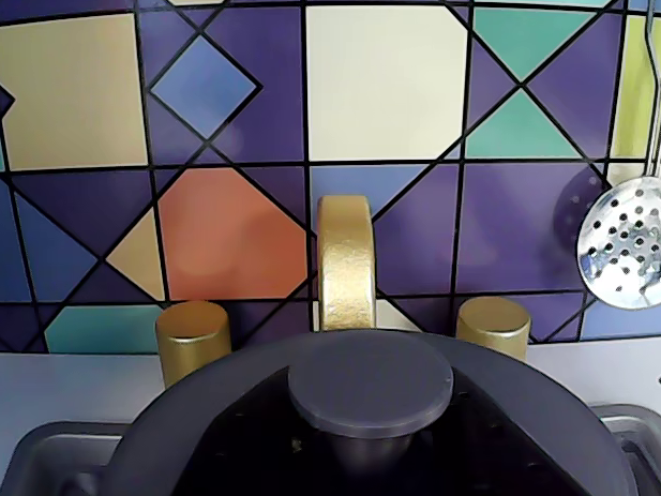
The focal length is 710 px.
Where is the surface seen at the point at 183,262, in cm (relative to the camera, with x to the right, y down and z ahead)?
(-5.7, 0.6, 27.4)

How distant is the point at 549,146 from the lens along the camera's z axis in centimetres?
25.5

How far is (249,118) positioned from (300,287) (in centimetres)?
7.1

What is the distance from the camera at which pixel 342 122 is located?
0.248m

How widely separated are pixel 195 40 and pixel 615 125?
0.155 m

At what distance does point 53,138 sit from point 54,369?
9.9 cm

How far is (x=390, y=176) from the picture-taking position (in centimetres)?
25.7

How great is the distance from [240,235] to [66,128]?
0.244 feet

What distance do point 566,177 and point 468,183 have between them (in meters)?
0.038

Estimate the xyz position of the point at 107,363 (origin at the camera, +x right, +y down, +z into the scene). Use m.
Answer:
(-0.094, 0.049, 0.294)

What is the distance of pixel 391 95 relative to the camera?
0.244m

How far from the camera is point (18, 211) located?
26.9cm

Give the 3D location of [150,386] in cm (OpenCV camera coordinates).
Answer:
(-7.2, 5.5, 28.0)

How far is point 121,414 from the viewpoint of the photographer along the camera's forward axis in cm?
26.4

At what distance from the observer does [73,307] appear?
28.8 centimetres

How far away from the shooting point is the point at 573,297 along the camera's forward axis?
287 millimetres

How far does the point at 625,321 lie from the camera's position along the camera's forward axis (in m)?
0.296

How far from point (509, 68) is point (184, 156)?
120 mm
